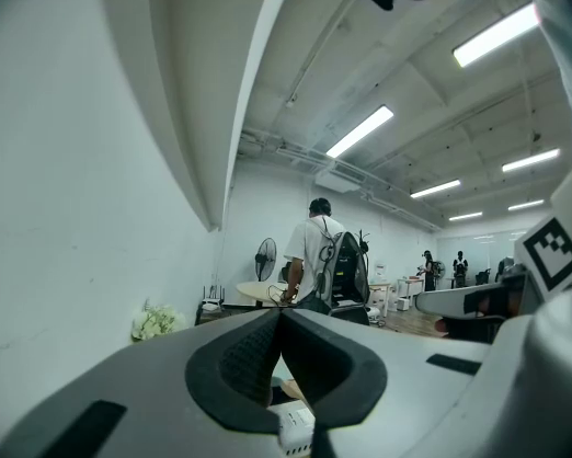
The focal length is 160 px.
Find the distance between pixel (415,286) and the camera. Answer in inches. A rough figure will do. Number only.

171

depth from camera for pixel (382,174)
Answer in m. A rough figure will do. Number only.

3.81

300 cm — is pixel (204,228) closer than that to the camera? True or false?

True

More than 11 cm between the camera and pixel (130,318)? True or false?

True

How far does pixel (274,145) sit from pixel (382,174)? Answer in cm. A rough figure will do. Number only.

286

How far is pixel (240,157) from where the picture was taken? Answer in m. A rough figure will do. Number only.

3.15

